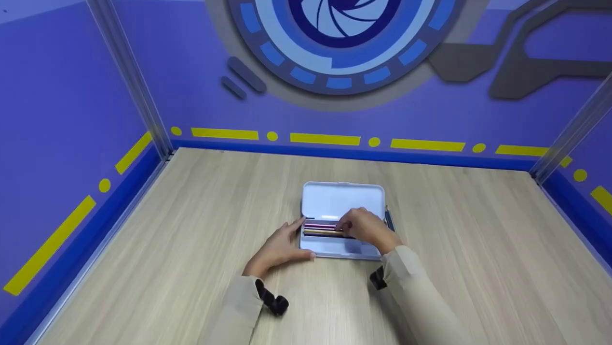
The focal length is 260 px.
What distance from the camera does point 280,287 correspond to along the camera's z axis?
1.719 feet

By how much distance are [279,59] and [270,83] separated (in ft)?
0.238

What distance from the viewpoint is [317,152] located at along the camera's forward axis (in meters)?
0.819

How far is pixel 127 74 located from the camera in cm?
66.5

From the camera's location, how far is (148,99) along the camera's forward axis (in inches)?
28.69

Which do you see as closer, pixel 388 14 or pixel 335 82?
pixel 388 14

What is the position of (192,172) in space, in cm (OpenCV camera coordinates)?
(-34.0, 0.0, 76.2)

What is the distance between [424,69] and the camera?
64.7cm

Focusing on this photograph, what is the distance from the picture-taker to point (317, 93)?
70.4 centimetres

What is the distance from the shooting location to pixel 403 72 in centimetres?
65.0

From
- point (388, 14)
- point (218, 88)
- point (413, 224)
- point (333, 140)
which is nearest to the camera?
point (388, 14)

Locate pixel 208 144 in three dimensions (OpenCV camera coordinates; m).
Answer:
(-0.325, -0.091, 0.843)

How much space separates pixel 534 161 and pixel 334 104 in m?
0.654

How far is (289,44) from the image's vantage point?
621mm

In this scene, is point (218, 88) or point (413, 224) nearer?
point (413, 224)

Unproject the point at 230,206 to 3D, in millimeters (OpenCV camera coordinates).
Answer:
(-199, 89, 674)

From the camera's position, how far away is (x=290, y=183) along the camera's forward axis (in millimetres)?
738

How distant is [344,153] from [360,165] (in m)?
0.065

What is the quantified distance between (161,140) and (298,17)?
57.2cm

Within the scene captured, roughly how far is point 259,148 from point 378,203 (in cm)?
41.5

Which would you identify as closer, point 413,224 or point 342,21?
point 342,21

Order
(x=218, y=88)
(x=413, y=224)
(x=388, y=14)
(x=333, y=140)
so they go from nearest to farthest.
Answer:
(x=388, y=14)
(x=413, y=224)
(x=218, y=88)
(x=333, y=140)

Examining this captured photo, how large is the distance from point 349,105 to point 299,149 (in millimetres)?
210
